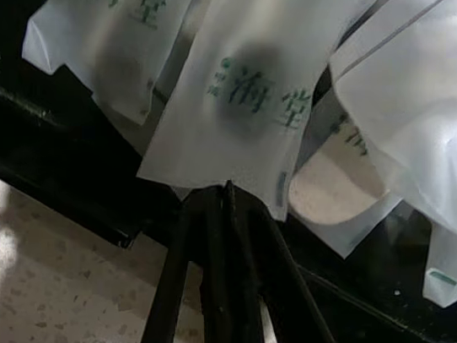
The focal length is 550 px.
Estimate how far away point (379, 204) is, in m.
0.162
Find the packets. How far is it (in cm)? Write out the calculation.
Pixel: (252, 84)
Edge pixels: (200, 23), (321, 71)
Size in pixels = √((321 − 200)² + (71 − 23)²) = 130 px
Physical size ≈ 3.1 cm
Depth = focal length × physical size ÷ size in pixels = 550 × 3.1 ÷ 130 = 13.1 cm
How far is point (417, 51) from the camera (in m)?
0.127
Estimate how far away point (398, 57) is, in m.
0.127
